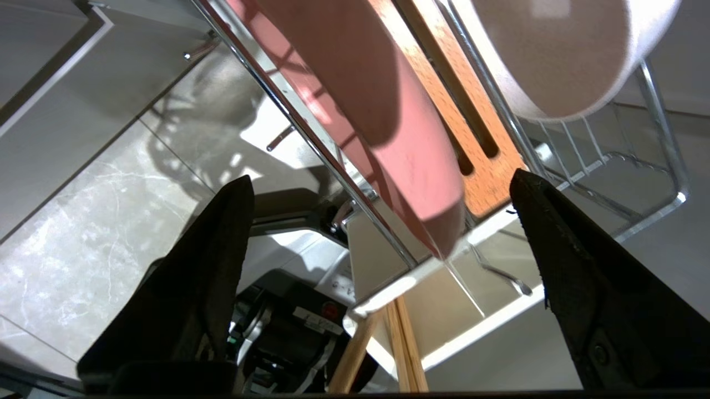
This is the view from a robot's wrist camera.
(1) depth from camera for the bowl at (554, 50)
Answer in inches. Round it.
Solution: It's about 7 in away.
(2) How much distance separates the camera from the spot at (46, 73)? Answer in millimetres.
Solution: Maybe 301 mm.
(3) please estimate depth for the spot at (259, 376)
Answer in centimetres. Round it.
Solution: Roughly 72 cm from the viewpoint.
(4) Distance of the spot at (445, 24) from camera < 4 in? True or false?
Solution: false
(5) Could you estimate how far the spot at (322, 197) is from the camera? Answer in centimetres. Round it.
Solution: 82 cm or so.
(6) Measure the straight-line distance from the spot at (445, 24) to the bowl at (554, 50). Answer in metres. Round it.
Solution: That's roughly 0.06 m.
